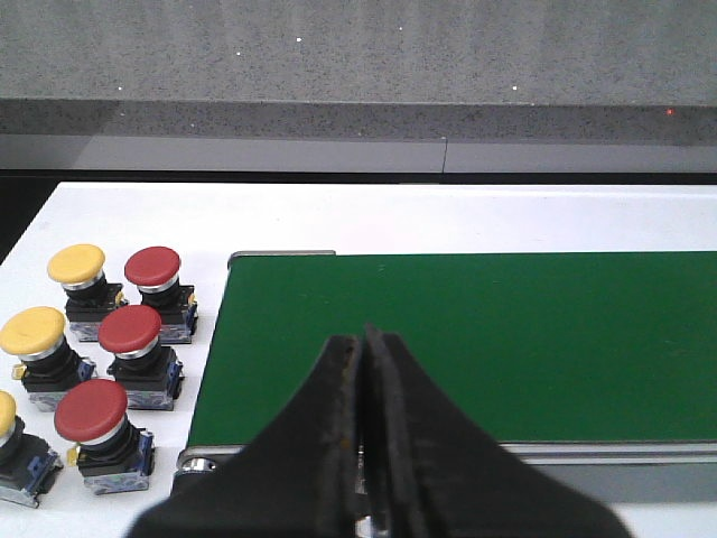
Query: Next: the surface at 31,398 or the surface at 357,189, which is closer to the camera?
Result: The surface at 31,398
Query: What is the distance between the camera and the surface at 388,479 in centimeters?
Result: 8 cm
Query: Give me the depth of the surface at 315,408. I need it in centimeters.
Result: 8 cm
